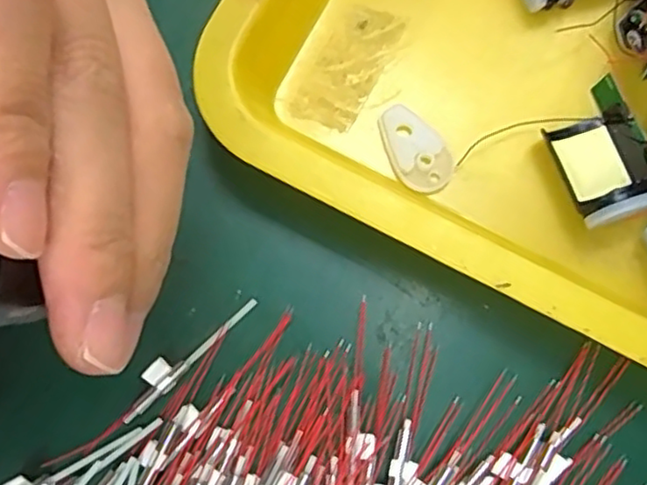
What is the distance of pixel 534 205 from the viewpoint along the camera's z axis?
24.8 centimetres

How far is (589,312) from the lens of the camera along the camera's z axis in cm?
21.0

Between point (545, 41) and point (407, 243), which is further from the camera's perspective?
point (545, 41)

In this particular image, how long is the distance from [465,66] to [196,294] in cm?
13.5

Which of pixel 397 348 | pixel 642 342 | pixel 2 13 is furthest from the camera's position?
pixel 397 348

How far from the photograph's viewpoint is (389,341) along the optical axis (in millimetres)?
242

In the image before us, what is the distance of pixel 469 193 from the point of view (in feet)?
0.821

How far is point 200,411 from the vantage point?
235 millimetres

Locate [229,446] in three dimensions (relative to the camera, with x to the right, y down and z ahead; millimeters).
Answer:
(-32, 70, 231)

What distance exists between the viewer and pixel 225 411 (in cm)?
23.5

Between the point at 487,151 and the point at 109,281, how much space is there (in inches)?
6.80

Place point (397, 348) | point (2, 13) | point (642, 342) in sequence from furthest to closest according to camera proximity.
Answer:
point (397, 348) → point (642, 342) → point (2, 13)

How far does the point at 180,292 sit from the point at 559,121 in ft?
0.506

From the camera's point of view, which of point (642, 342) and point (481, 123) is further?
point (481, 123)

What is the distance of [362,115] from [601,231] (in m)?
0.100

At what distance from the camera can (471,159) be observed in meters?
0.250

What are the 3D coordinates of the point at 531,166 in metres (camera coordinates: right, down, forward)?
(0.079, -0.029, 0.251)

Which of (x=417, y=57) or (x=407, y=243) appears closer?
(x=407, y=243)

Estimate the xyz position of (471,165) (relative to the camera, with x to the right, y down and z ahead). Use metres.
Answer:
(0.056, -0.029, 0.250)

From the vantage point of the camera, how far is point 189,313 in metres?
0.245

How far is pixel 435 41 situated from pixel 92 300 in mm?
194

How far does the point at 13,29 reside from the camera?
96 mm

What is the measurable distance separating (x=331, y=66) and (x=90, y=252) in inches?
6.60
